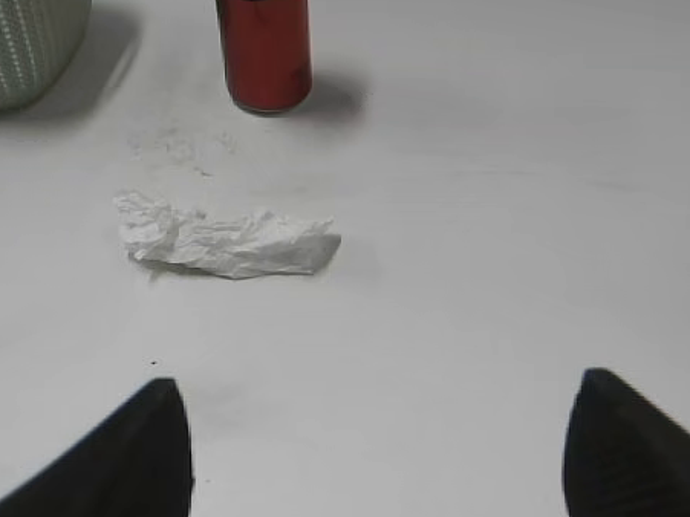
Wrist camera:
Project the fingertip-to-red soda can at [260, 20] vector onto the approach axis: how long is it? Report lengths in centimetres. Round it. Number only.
35
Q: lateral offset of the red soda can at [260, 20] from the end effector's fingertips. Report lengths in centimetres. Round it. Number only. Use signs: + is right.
-6
